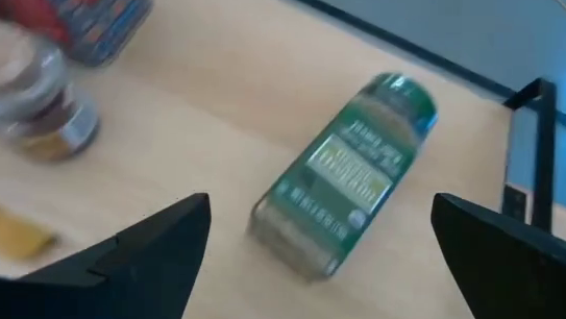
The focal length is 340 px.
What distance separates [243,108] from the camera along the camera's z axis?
199mm

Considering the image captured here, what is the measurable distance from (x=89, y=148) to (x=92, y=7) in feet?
0.23

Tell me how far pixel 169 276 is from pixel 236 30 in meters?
0.18

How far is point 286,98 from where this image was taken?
0.677 feet

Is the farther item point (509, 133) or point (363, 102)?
point (509, 133)

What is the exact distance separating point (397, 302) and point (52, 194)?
176 millimetres

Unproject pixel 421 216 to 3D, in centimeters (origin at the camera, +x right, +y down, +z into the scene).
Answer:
(7.8, 3.2, 18.9)

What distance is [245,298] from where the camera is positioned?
0.524ft

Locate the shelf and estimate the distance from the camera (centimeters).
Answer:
[200,164], 18.1 centimeters

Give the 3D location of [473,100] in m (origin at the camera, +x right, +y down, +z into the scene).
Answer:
(0.132, -0.041, 0.229)

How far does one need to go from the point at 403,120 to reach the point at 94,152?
156 millimetres

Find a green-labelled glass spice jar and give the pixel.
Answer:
[344, 177]

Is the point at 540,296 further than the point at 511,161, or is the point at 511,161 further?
the point at 511,161

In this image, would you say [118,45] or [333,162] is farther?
[118,45]

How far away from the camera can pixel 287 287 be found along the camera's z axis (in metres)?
0.16

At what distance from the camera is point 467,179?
20.3 centimetres

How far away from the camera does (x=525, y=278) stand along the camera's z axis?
0.07 metres

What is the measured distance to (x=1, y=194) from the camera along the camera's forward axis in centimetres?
16.1

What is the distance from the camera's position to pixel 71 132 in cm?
15.8
